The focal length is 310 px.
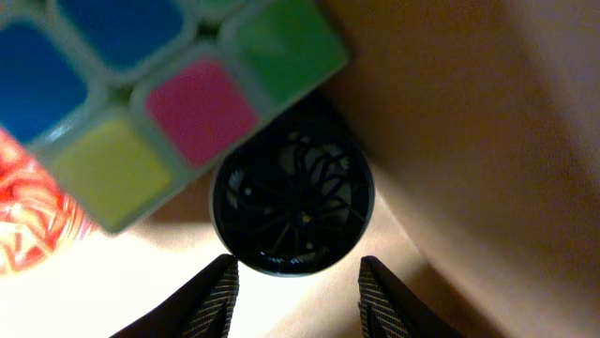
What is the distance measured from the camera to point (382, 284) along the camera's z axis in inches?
2.93

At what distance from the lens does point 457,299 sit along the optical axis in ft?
0.47

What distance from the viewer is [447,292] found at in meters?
0.14

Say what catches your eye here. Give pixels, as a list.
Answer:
- disc (292, 211)
- puzzle cube (142, 85)

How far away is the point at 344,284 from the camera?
0.429 feet

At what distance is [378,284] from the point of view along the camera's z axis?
0.08m

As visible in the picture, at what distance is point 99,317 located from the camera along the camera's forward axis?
11.6 centimetres

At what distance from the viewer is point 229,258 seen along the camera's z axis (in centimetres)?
9.2

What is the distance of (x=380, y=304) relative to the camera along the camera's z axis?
0.08m
